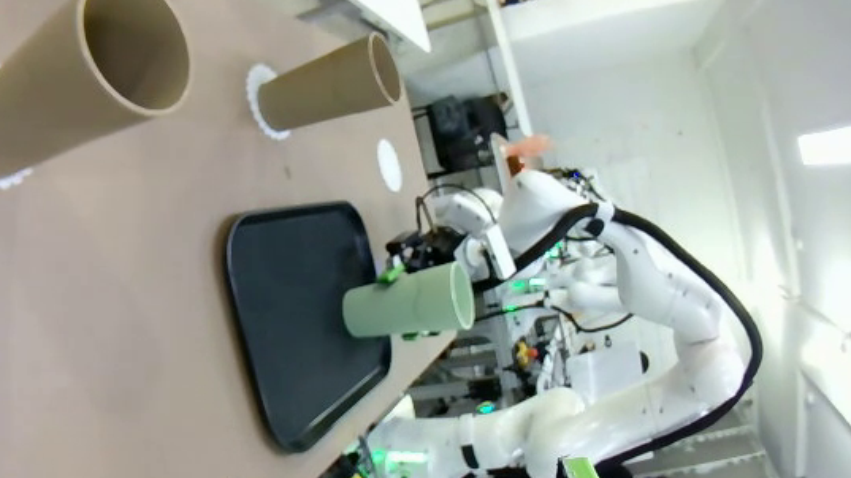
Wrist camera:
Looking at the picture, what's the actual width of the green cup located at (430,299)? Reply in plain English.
Something like 7.4 cm.

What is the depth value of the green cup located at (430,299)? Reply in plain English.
The green cup located at (430,299) sits about 71.7 cm away.

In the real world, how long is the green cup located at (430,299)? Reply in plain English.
17.5 cm, roughly.

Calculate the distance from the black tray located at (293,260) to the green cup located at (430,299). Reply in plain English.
They're about 17.6 cm apart.

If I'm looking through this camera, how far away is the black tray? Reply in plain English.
Maybe 67.4 cm.

